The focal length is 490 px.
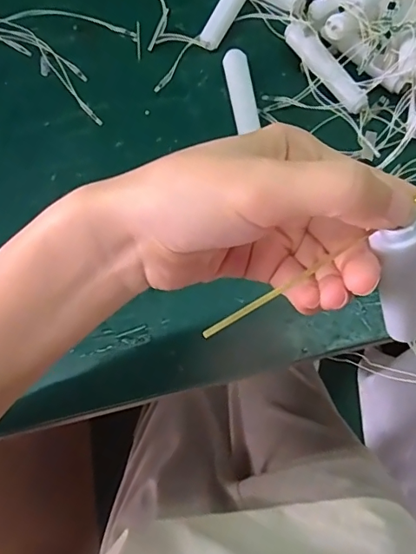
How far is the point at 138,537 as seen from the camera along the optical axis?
490mm

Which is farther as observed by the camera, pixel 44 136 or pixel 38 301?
pixel 44 136

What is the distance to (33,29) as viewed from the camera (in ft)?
1.387

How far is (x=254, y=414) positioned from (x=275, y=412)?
42 millimetres

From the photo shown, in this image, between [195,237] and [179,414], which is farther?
[179,414]

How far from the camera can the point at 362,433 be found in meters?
1.052

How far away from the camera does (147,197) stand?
0.568 ft

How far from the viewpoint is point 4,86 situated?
41.3 cm

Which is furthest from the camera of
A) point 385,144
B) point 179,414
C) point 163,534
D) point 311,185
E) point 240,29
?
point 179,414

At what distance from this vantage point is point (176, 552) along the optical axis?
45.5 cm

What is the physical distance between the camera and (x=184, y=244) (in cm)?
17.5

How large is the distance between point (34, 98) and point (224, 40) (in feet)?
0.547

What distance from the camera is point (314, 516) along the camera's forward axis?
489 millimetres

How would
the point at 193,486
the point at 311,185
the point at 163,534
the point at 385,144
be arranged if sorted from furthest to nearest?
the point at 193,486 → the point at 163,534 → the point at 385,144 → the point at 311,185

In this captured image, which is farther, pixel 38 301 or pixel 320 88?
pixel 320 88

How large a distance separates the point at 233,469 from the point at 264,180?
0.520 metres

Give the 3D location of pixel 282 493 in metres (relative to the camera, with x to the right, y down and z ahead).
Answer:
(0.079, 0.229, 0.529)

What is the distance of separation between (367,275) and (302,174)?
39mm

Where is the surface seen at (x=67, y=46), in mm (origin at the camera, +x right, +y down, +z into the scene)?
(-122, -201, 423)

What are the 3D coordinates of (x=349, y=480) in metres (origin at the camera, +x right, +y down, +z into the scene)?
(0.143, 0.205, 0.502)

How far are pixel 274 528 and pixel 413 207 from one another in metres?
0.431

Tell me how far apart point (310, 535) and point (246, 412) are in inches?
6.12

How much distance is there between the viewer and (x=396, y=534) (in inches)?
17.55
